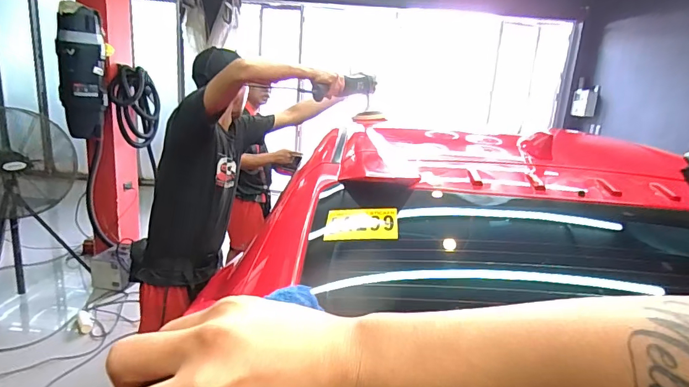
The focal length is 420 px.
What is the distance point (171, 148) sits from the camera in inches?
49.34

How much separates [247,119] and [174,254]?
0.520m

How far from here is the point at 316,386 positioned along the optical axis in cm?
20.6

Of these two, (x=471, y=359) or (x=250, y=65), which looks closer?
(x=471, y=359)

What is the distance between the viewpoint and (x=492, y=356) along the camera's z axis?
0.603 feet

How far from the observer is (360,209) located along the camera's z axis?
834 millimetres

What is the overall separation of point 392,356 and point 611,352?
0.094 meters

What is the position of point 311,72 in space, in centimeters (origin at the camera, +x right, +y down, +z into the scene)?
(-9.5, -35.0, 121.4)

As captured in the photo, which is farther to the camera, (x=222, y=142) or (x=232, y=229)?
(x=232, y=229)

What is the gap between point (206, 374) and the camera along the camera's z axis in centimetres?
18.8

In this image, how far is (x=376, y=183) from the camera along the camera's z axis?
3.126ft

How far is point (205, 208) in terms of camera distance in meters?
1.287

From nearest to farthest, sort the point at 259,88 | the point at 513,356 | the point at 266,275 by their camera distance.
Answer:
the point at 513,356 → the point at 266,275 → the point at 259,88

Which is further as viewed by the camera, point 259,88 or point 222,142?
point 259,88

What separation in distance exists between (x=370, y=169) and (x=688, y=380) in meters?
0.776

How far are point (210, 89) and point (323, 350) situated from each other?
1.023 m

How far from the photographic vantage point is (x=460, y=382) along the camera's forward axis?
0.611 ft

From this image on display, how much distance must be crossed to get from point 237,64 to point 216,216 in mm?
515

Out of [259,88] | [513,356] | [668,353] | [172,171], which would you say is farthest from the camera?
[259,88]

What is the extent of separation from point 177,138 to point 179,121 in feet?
0.161

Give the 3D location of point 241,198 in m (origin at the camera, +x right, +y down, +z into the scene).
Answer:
(-0.592, 0.027, 2.417)

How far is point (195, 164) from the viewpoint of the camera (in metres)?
1.254

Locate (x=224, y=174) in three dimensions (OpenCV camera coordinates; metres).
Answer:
(-0.385, -0.061, 1.349)
